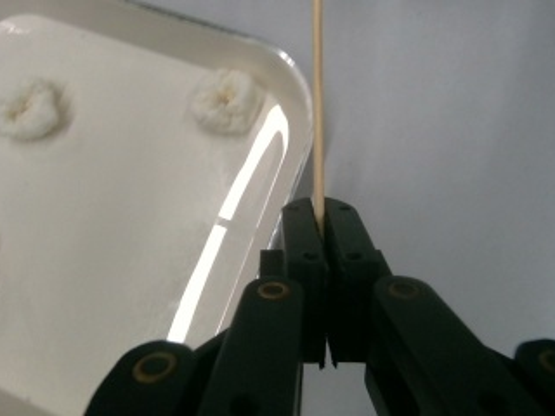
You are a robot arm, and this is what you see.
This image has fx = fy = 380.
Query: Depth reading at the surface at 176,182 in millimetres?
Result: 136 mm
Query: Compute the depth of the surface at 344,370 in camera coordinates. (in millimetres)
Result: 125 mm
Query: What distance is the surface at 77,130 from the camera at in millimetres?
Result: 141 mm
Query: Depth reading at the surface at 240,370 in millimetres?
Result: 53 mm
Query: I'd like to know the distance between the surface at 240,370 and the surface at 326,136. (in millimetres)
Result: 99 mm
Query: What depth does the camera see the surface at 326,136 at in millimetres?
Result: 136 mm
